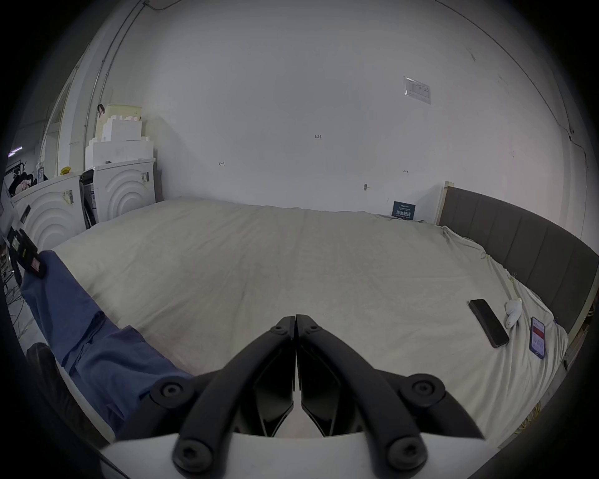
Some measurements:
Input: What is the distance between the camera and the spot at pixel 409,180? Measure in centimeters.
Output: Somewhere near 102.6 centimeters.
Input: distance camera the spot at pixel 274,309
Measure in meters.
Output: Depth: 0.305 meters.
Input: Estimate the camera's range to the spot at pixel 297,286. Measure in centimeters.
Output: The depth is 37.4 centimeters.
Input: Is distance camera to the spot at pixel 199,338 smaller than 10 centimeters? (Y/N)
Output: N
